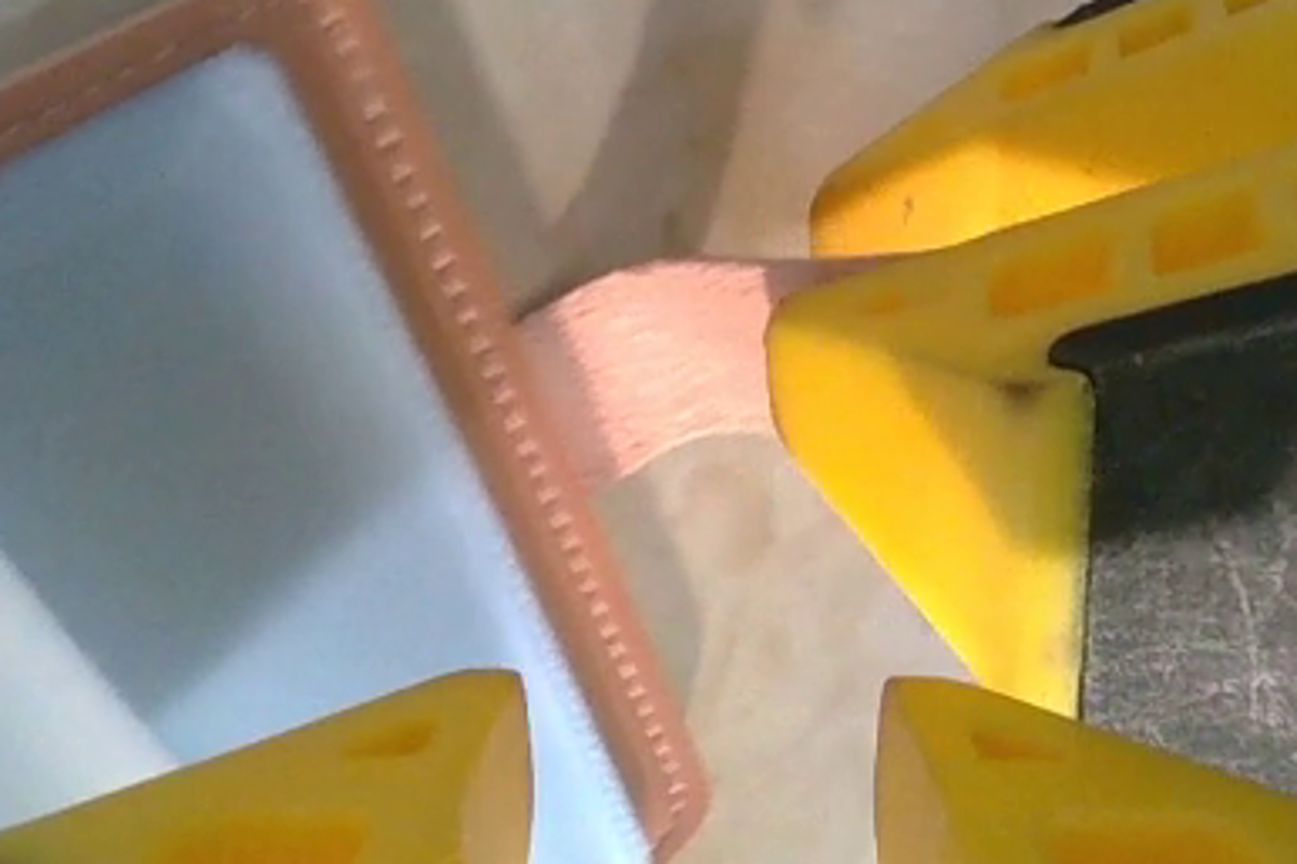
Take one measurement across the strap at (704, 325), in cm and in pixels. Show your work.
Actual span ≈ 2.0 cm
Edges: (685, 260), (737, 434)
Span in pixels = √((737 − 685)² + (434 − 260)²) = 182 px
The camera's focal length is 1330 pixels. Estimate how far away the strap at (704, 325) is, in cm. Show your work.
Depth = focal length × actual span ÷ span in pixels = 1330 × 2.0 ÷ 182 = 14.6 cm
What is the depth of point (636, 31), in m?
0.138
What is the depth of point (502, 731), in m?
0.083
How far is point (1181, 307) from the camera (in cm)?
9.0
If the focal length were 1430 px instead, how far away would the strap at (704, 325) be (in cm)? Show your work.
Depth = focal length × actual span ÷ span in pixels = 1430 × 2.0 ÷ 182 = 15.7 cm
